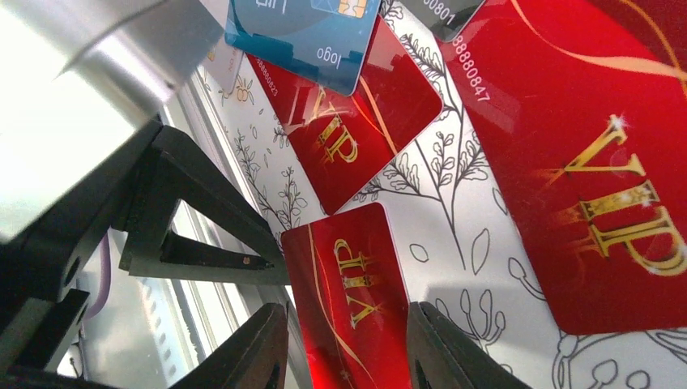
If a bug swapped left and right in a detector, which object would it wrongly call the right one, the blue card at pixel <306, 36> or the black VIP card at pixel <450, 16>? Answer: The blue card.
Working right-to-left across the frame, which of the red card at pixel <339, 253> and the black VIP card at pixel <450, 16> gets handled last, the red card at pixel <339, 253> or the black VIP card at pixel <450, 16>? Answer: The red card.
